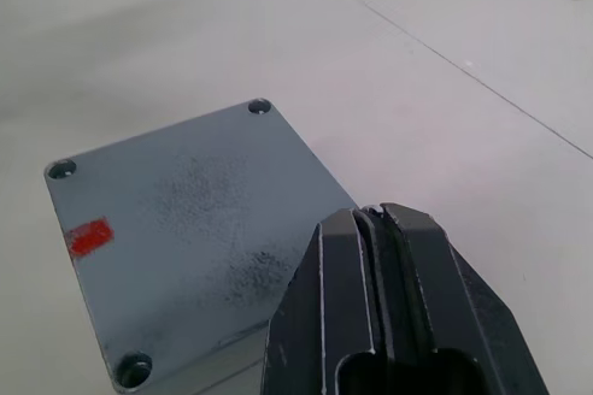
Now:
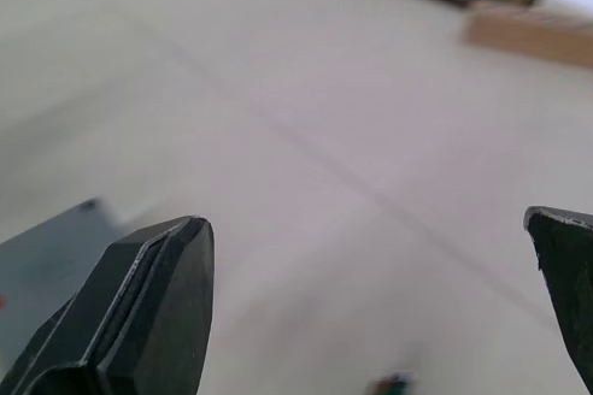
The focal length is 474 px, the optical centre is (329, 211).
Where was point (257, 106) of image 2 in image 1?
[437, 33]
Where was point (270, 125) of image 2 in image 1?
[459, 56]
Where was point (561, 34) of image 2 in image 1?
out of view
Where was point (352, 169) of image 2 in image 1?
[586, 125]
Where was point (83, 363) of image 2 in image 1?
on the gripper
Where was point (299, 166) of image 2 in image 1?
[510, 110]
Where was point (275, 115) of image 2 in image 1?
[463, 45]
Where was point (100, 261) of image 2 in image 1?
on the gripper
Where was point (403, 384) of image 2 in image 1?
out of view
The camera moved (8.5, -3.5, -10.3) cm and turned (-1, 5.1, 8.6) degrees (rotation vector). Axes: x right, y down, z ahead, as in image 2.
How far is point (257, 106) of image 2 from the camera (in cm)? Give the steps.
Same point in image 1: (437, 33)
Lens distortion: small
Corrected for the turn = (437, 33) rotated by (1, -5.1, -8.6) degrees = (366, 15)
Parallax in x = 366 - 257 = 109 px
Pixels from centre = 366 - 329 = 37 px
Depth = (focal length × move right - pixels from centre × move ahead) / parallax = (474 × 8.5 - 37 × (-10.3)) / 109 = (4029 - (-381.1)) / 109 = 4410.1 / 109 = 40.5 cm
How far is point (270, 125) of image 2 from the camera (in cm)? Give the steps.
Same point in image 1: (459, 56)
Lens distortion: small
Corrected for the turn = (459, 56) rotated by (1, -5.1, -8.6) degrees = (391, 35)
Parallax in x = 391 - 270 = 121 px
Pixels from centre = 391 - 329 = 62 px
Depth = (focal length × move right - pixels from centre × move ahead) / parallax = (474 × 8.5 - 62 × (-10.3)) / 121 = (4029 - (-638.6)) / 121 = 4667.6 / 121 = 38.6 cm
